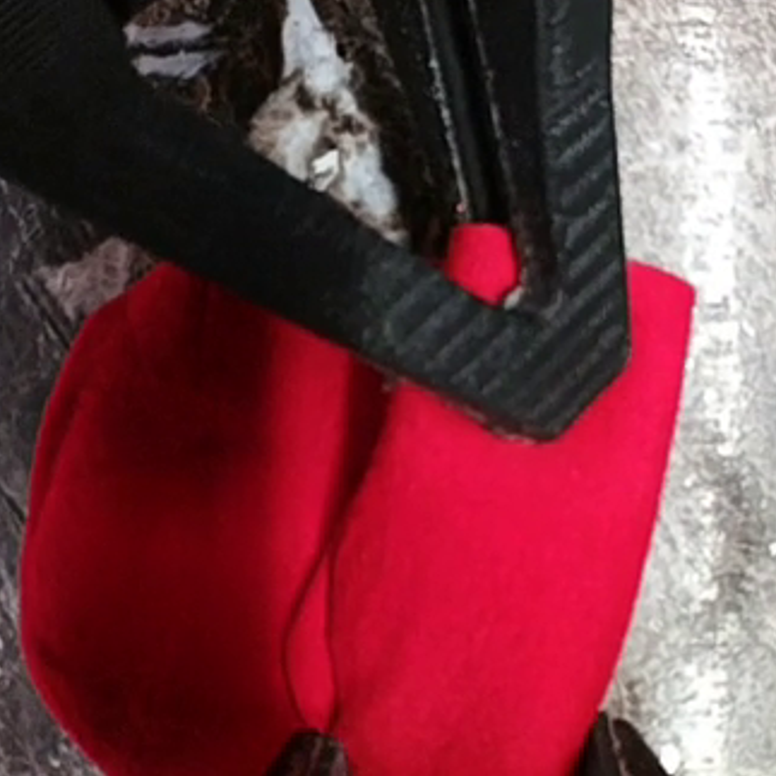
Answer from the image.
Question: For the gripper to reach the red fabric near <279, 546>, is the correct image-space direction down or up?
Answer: Up

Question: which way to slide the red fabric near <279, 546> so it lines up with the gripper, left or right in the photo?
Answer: Right

